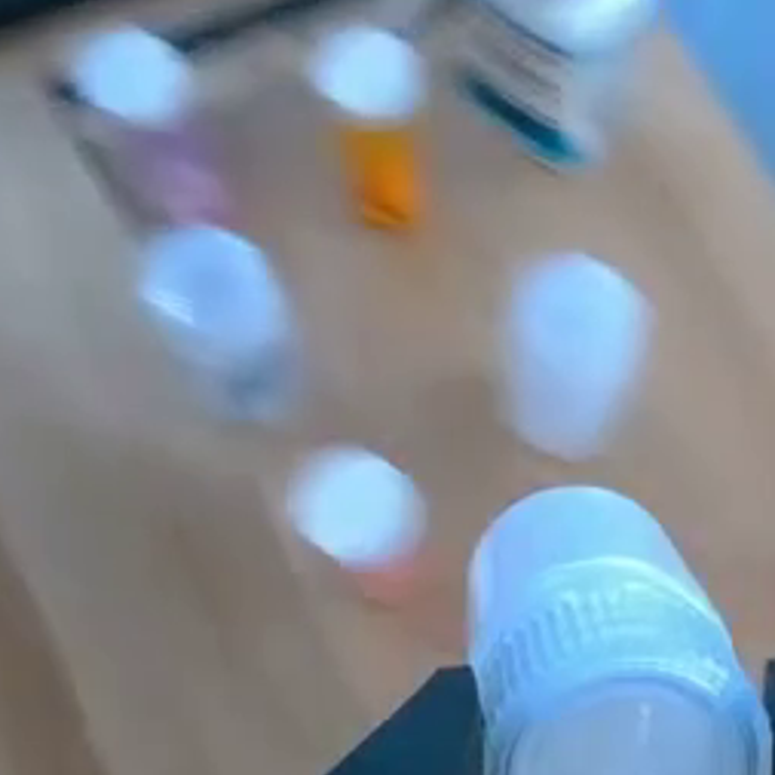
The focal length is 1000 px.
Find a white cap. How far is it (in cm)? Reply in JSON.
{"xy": [127, 65], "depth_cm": 26.2}
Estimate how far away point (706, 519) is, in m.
0.293
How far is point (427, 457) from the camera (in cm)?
29.8
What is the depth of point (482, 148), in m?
0.321
